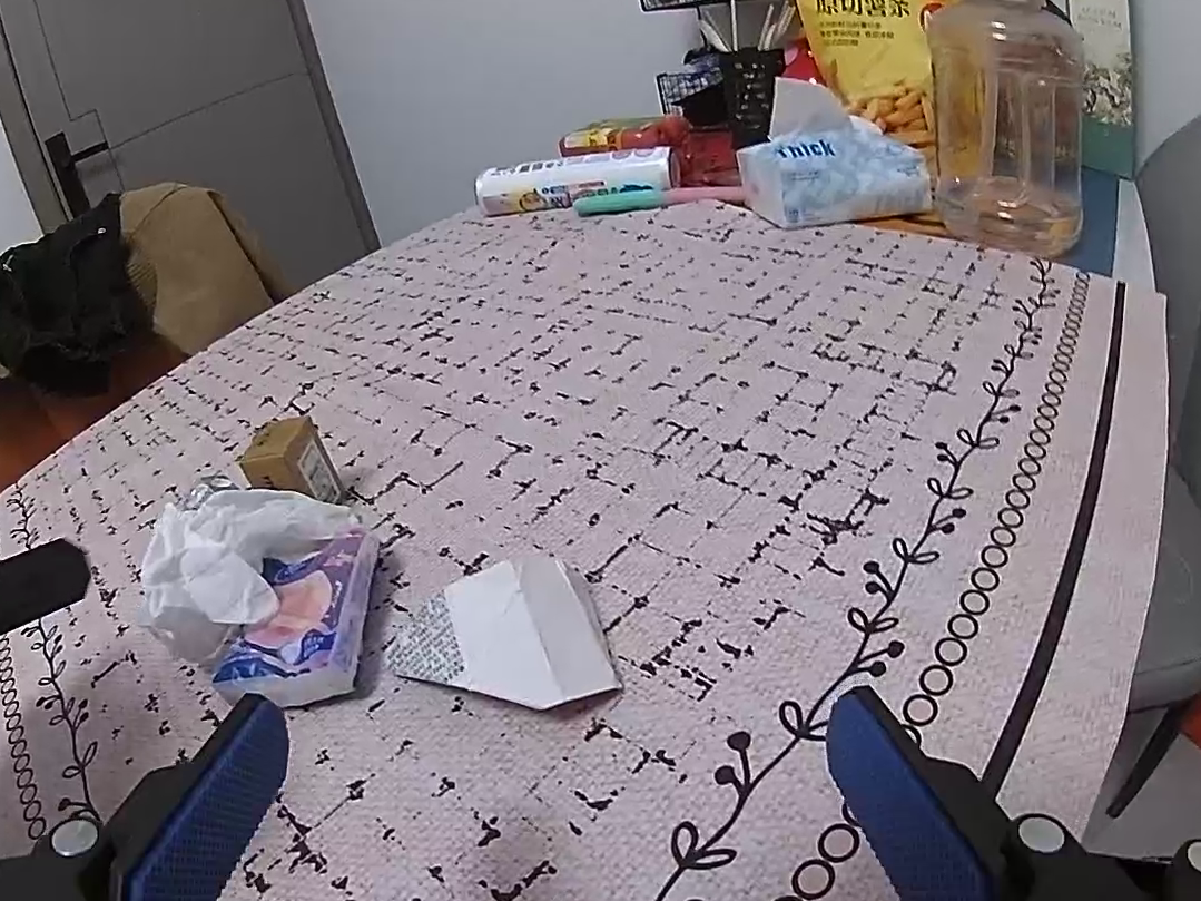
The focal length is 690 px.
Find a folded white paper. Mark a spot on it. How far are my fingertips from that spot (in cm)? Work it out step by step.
Where the fingertips would meet: at (560, 687), depth ≈ 12.9 cm
Folded white paper: at (519, 636), depth ≈ 19.4 cm
Forward = object depth - fingertip depth = 19.4 - 12.9 = 6.5 cm
Right of the fingertips ≈ -1.1 cm
Down from the fingertips ≈ 0.3 cm
Straight-line distance = √(forward² + right² + down²) = √(6.5² + (-1.1)² + 0.3²) = 6.6 cm
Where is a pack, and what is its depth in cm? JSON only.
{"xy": [307, 627], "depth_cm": 22.1}
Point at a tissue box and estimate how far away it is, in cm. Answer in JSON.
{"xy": [833, 176], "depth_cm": 44.0}
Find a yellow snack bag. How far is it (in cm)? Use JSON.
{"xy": [870, 3], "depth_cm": 46.8}
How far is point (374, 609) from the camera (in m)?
0.249
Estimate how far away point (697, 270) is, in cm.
43.7
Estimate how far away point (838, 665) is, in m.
0.187
